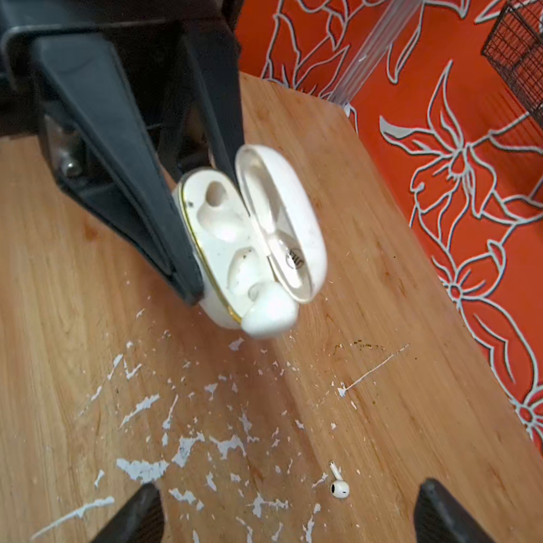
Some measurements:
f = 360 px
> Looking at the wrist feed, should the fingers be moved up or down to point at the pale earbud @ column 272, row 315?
Up
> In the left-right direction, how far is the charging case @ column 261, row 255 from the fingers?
Left: 1 cm
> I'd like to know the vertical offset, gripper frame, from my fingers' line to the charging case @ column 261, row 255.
Up: 4 cm
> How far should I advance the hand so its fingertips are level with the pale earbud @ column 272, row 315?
About 4 cm
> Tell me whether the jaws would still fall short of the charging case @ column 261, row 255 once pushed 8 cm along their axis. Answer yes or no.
No
